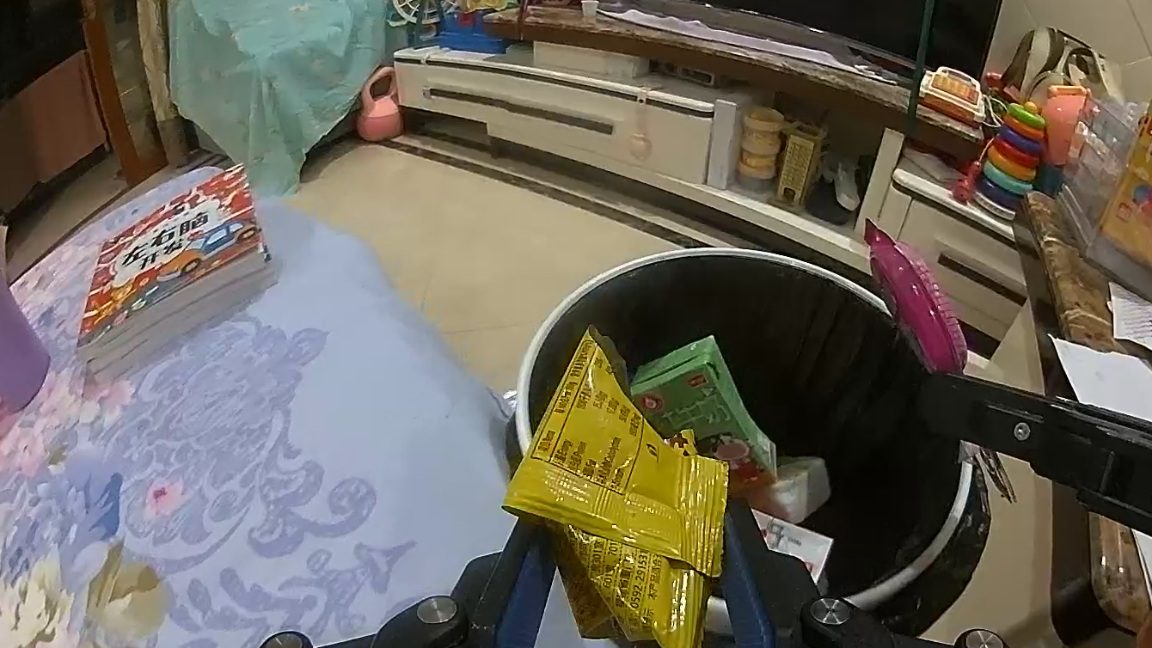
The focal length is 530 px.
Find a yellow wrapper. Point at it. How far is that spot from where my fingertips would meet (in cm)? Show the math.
Where the fingertips would meet: at (630, 517), depth ≈ 13.1 cm
Yellow wrapper: at (635, 510), depth ≈ 10.3 cm
Forward = object depth - fingertip depth = 10.3 - 13.1 = -2.8 cm
Right of the fingertips ≈ 0.1 cm
Down from the fingertips ≈ -0.9 cm
Distance = √(forward² + right² + down²) = √((-2.8)² + 0.1² + (-0.9)²) = 2.9 cm
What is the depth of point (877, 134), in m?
1.064
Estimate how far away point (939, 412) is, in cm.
14.1
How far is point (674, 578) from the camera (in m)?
0.098
